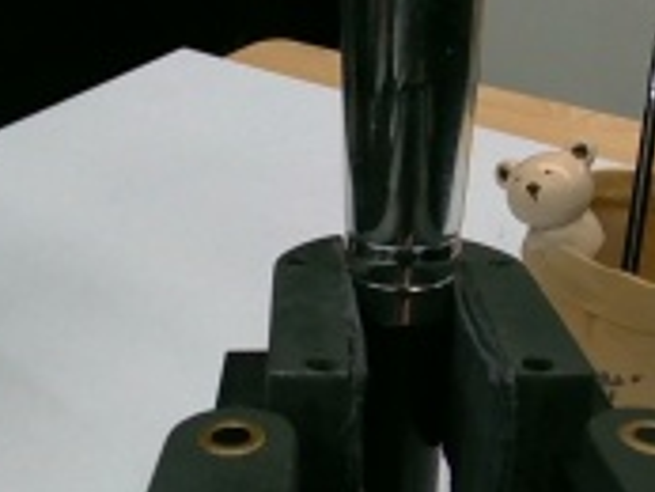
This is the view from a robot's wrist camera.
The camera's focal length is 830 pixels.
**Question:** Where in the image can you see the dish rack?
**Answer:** I don't see the dish rack anywhere in the frame.

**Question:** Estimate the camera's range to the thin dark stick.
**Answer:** That's 29.5 cm.

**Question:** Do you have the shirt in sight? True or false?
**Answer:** false

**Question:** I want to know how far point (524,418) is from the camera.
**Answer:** It's 7.6 cm away.

